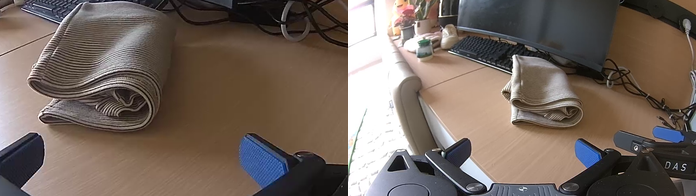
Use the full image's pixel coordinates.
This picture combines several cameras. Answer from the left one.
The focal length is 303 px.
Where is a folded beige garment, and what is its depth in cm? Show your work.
Pixel: (105, 66)
Edge pixels: (39, 57), (168, 70)
Apparent size = sqrt((168 - 39)**2 + (70 - 57)**2) = 130 px
Physical size ~ 14.9 cm
Depth = focal length * physical size / apparent size = 303 * 14.9 / 130 = 34.7 cm
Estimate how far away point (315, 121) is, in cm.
28.1
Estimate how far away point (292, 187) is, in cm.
6.8
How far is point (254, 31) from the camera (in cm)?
47.3
